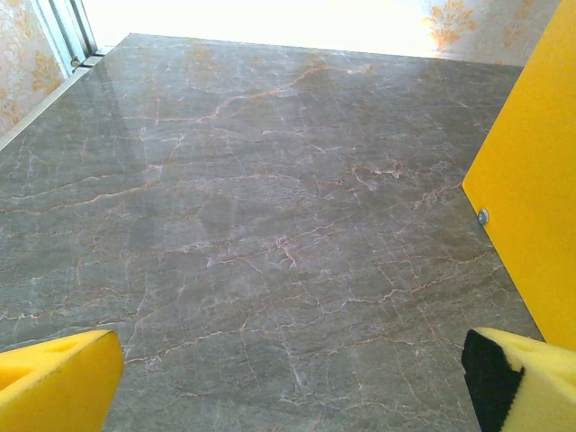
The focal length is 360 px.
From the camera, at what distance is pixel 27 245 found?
20.5 centimetres

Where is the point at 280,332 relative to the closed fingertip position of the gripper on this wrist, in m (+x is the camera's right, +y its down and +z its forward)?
(-0.003, 0.023, 0.082)

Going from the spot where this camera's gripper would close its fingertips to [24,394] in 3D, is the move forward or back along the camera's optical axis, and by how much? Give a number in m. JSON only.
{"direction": "back", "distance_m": 0.029}

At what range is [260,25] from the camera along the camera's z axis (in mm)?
403

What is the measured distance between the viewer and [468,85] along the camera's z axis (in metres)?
0.364

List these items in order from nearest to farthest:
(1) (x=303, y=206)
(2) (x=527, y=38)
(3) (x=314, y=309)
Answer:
1. (3) (x=314, y=309)
2. (1) (x=303, y=206)
3. (2) (x=527, y=38)

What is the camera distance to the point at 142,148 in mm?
270

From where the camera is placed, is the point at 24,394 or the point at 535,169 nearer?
the point at 24,394

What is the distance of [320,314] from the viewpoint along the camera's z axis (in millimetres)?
183

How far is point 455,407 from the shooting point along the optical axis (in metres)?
0.155

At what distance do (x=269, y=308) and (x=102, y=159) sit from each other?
17.2 centimetres

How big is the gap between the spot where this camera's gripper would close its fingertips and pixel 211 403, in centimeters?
8.2

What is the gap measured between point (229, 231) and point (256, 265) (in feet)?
0.099

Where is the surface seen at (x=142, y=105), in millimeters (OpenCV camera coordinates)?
(-125, -98, 312)

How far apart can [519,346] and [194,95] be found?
31.6 cm

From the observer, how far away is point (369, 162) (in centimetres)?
27.0

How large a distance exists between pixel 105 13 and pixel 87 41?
0.039 m

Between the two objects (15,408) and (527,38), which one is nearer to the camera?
(15,408)

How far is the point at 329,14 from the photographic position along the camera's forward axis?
1.269ft

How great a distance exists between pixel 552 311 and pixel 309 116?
0.222m

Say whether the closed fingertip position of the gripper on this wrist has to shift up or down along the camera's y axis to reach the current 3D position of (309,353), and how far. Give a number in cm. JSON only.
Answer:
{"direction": "down", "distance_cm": 3.1}

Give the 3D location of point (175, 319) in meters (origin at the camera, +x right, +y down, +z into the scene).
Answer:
(-0.055, 0.052, 0.178)

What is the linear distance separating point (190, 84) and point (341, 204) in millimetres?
204

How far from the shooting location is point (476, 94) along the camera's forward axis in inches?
13.81

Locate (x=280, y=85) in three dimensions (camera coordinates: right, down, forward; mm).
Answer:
(-3, -128, 345)

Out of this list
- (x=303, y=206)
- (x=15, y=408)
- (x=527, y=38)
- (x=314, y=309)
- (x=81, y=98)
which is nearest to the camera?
(x=15, y=408)

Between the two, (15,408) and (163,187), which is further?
(163,187)
